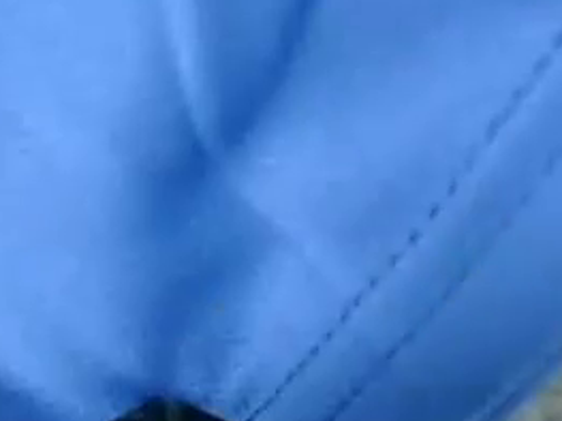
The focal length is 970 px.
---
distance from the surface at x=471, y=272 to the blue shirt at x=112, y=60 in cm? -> ~4.7cm
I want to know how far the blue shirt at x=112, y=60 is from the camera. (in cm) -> It's 10.9cm away.
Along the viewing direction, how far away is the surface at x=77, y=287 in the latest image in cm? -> I'd say 11.8cm.
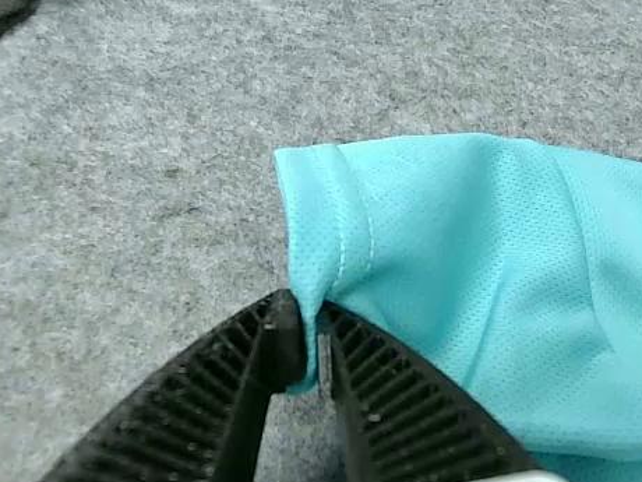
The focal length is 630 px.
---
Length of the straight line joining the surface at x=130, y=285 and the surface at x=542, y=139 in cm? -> My estimate is 13.3cm.
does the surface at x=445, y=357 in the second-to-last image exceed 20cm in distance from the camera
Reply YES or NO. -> NO
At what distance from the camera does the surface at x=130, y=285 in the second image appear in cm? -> It's about 17.3cm away.
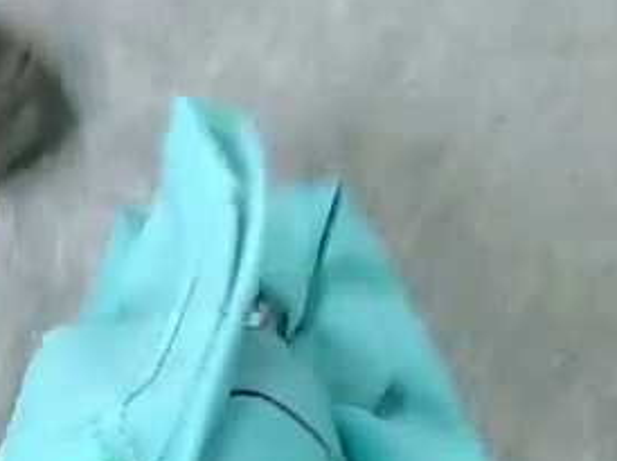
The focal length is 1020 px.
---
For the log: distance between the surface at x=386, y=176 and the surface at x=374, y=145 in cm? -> About 1.1cm apart.
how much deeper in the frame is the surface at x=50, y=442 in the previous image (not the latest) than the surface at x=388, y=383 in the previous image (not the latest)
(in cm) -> Around 4.9cm, I think.
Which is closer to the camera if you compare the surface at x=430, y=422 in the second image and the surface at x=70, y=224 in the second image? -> I'd say the surface at x=430, y=422 in the second image.
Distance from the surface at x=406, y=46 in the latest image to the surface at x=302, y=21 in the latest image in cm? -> They're about 3.4cm apart.
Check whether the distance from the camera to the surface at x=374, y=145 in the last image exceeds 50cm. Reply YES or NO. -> NO
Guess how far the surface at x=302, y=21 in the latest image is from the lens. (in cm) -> About 33.9cm from the camera.
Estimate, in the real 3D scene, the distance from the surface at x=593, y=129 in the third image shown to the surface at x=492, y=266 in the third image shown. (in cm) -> Roughly 5.4cm.
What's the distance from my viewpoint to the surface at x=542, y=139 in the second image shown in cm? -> 20.1cm, roughly.
